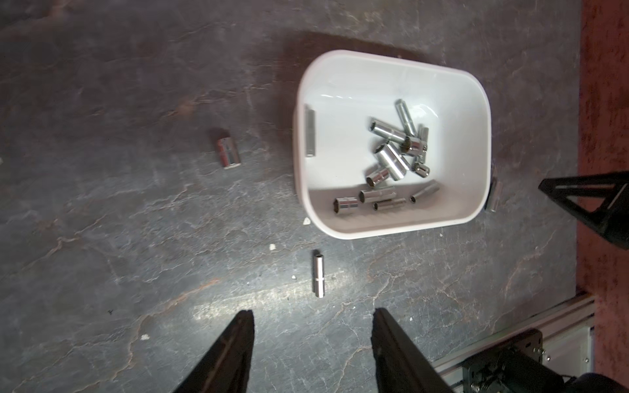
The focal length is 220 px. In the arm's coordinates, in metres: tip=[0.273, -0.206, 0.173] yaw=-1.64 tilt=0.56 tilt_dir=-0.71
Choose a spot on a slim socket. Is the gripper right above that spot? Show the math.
Slim socket: at (318, 278)
Where the gripper would land: (262, 239)
Offset right in the picture: about 0.064 m
Offset up in the picture: about -0.047 m
Picture right, in the arm's axes = (cos(yaw), sin(yaw)) = (cos(-1.64), sin(-1.64)) = (-0.069, -0.998)
Picture up, in the arm's axes = (-sin(yaw), cos(yaw)) = (0.998, -0.069)
Move = offset right * picture right + offset up * picture up = 0.064 * (-0.069, -0.998) + (-0.047) * (0.998, -0.069) = (-0.051, -0.061) m
New position = tip + move = (0.273, -0.206) + (-0.051, -0.061) = (0.222, -0.267) m
Length of the move = sqrt((-0.051)^2 + (-0.061)^2) = 0.080 m
Lined up (within 0.02 m)? 0.080 >= 0.02, so no
